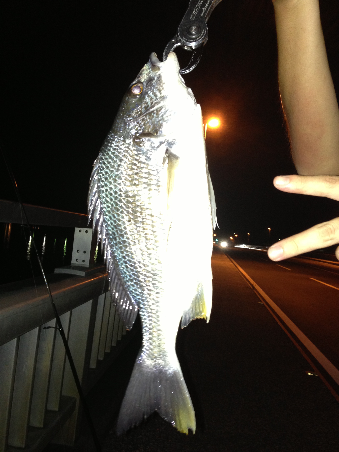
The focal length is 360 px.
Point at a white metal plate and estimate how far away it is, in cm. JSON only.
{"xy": [82, 246], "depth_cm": 135.9}
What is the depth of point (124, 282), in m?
0.739
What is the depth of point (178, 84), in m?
0.706
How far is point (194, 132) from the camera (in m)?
0.674
